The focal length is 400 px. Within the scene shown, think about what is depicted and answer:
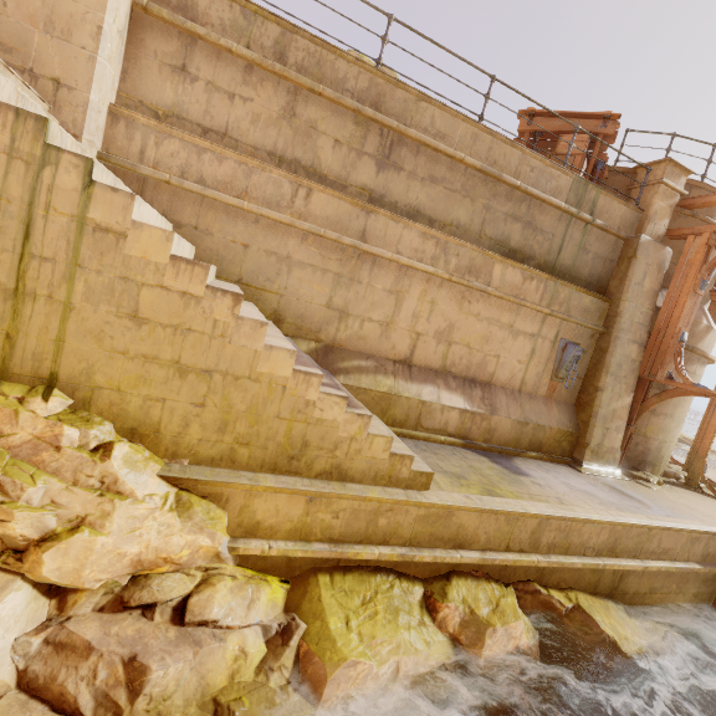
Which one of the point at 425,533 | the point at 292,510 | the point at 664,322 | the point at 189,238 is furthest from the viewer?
the point at 664,322

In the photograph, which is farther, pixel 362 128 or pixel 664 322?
pixel 664 322

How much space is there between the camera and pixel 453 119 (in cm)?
715

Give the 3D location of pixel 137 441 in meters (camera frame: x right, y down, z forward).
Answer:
(-2.17, 0.83, 3.94)

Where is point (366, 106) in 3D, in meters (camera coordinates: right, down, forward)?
(0.14, -4.21, 6.65)

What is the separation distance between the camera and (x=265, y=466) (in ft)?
14.4

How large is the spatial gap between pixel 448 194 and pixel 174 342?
574 centimetres

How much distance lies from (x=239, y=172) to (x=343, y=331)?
118 inches

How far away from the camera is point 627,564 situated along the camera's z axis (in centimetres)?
626

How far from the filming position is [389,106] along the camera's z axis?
676cm

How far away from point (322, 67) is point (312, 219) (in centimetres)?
235

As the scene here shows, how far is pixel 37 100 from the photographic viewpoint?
15.2ft

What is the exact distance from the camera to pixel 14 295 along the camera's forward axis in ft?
11.2

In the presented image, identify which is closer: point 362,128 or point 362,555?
point 362,555

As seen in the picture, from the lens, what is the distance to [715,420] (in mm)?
9777

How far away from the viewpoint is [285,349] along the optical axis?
4192 mm

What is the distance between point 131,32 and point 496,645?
938 cm

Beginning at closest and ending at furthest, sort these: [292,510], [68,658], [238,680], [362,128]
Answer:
[68,658] → [238,680] → [292,510] → [362,128]

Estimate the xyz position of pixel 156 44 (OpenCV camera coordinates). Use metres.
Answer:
(-2.84, -4.42, 5.63)

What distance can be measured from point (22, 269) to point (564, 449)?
9.63 m

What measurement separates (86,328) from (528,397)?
8064 mm

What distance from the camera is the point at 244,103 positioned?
240 inches

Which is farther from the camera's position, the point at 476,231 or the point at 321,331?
the point at 476,231
